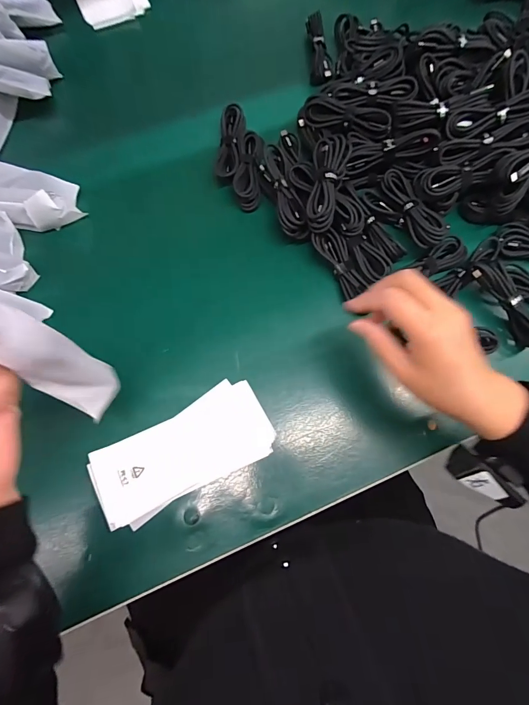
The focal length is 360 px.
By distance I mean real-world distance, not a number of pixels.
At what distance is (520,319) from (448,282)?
83 millimetres

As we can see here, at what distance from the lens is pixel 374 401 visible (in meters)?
0.402

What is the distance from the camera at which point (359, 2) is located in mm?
556

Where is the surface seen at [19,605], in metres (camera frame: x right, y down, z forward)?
(-0.134, 0.138, 0.196)

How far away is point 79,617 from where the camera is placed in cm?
33.7

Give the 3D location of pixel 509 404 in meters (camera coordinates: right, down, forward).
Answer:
(0.187, 0.040, 0.273)

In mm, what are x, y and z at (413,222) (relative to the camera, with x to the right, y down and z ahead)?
(174, -151, 417)

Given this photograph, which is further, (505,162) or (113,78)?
(113,78)

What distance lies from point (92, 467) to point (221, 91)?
2.097ft

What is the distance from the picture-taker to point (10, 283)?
393mm

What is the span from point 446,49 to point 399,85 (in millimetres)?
66

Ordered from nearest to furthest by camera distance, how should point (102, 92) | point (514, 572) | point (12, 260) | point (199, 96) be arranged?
point (514, 572), point (12, 260), point (102, 92), point (199, 96)

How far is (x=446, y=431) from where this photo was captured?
382 mm

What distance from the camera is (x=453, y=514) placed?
1.532ft

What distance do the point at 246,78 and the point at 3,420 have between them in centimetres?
66.4

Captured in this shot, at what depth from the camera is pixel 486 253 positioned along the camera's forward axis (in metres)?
0.419

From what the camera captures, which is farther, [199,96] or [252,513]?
[199,96]

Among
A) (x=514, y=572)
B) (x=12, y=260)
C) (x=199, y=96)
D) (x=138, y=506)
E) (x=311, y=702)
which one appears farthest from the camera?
(x=199, y=96)

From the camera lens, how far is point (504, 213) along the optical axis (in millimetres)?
422

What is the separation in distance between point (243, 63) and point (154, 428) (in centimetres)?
62.4

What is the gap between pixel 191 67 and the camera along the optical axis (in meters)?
0.591

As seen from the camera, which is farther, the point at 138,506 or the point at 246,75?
the point at 246,75

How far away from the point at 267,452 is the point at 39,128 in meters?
0.521
